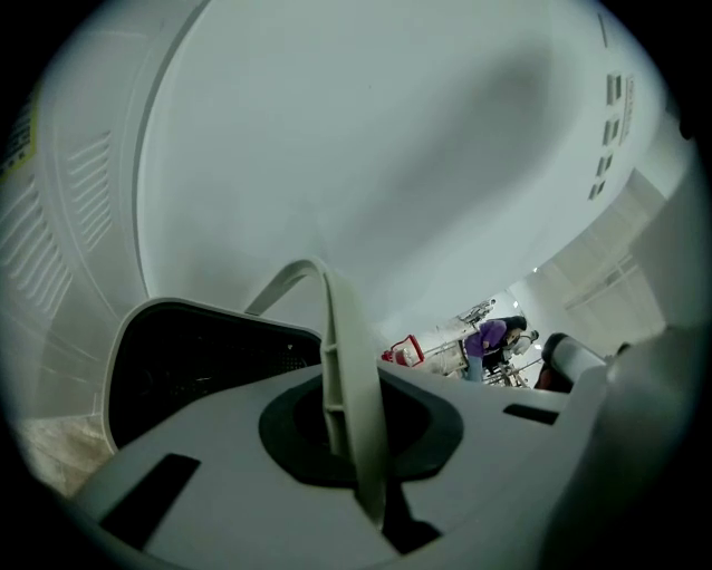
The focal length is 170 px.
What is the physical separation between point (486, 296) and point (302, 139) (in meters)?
0.908

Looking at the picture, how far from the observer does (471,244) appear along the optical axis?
13.32 inches

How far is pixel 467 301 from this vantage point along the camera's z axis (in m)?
0.684

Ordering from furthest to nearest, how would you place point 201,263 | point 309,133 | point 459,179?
1. point 201,263
2. point 459,179
3. point 309,133

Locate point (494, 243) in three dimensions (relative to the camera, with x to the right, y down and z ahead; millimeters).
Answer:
(355, -105, 353)

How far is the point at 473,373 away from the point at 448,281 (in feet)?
5.507

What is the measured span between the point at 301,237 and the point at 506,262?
628 millimetres

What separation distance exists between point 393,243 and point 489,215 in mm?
210

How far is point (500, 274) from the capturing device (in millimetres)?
527

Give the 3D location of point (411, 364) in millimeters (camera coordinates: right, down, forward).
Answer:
(171, 246, 481)

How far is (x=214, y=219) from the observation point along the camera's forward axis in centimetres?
17.6

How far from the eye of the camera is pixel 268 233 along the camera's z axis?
0.220m

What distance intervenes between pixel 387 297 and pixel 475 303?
0.611m

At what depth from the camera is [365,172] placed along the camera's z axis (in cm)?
17.9

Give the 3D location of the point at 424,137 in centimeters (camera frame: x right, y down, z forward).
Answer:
(8.0, -17.1, 15.0)

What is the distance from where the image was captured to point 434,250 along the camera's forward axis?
33.1cm

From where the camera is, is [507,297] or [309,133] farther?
[507,297]

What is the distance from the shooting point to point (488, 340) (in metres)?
1.409

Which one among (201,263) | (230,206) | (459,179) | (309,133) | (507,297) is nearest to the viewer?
(309,133)

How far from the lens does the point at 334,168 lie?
169 mm

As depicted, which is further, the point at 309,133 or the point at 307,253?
the point at 307,253

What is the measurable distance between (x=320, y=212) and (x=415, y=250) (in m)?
0.198
